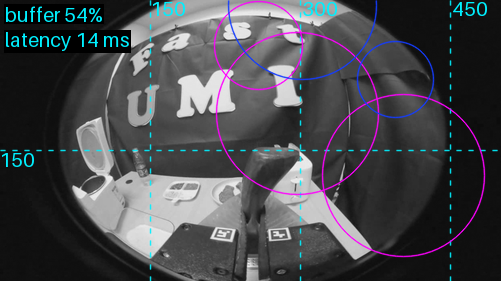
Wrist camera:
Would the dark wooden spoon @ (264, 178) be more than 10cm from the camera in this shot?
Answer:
No.
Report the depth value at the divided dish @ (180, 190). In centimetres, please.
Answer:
46.3cm.
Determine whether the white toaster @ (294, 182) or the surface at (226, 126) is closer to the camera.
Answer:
The white toaster @ (294, 182).
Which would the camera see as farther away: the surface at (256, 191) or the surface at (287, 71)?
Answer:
The surface at (287, 71).
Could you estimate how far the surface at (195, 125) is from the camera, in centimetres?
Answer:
69.0cm.
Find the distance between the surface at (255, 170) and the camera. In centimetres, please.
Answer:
8.1cm.
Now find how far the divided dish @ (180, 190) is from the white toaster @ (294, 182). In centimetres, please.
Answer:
46.2cm.
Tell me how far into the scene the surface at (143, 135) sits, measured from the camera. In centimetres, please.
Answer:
63.4cm.
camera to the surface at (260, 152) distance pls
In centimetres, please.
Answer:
8.4cm.
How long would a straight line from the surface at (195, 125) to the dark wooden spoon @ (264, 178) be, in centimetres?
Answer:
70.1cm.
